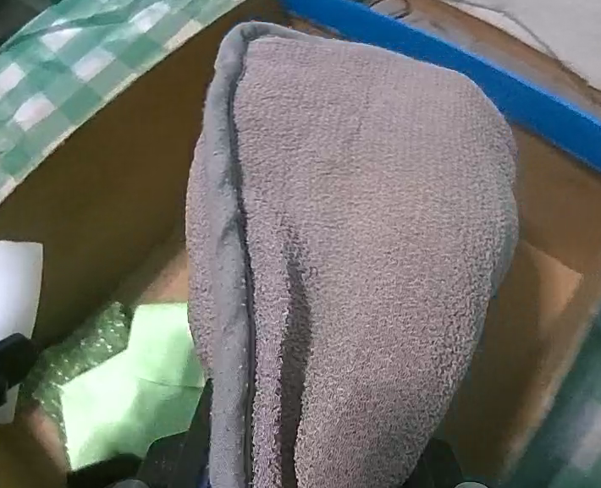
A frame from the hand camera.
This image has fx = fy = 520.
Looking at this photo, what's the depth of the spot at x=409, y=115? [millimeters]
112 mm.
Depth order question: does the spot at x=173, y=397 come after the spot at x=241, y=317 going away from the camera?
Yes.
camera distance: the spot at x=325, y=331 less than the spot at x=513, y=351?
Yes.
How much is the distance from the spot at x=513, y=351 to the spot at x=339, y=291? [millimeters]
202 mm.
Camera distance of the spot at x=262, y=422? [millimeters]
89 mm.
